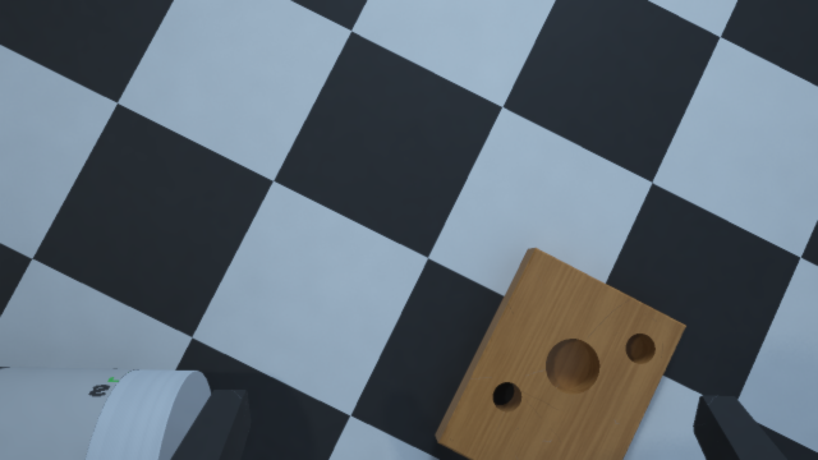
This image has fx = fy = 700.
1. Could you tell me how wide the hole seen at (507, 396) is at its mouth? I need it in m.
0.008 m
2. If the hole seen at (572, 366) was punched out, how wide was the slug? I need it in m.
0.016 m
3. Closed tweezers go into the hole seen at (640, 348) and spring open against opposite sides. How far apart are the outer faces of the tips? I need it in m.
0.009 m
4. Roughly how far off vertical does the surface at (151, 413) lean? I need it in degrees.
37 degrees
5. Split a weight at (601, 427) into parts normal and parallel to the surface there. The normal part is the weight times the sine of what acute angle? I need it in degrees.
90 degrees
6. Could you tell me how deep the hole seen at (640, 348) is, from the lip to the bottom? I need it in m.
0.010 m
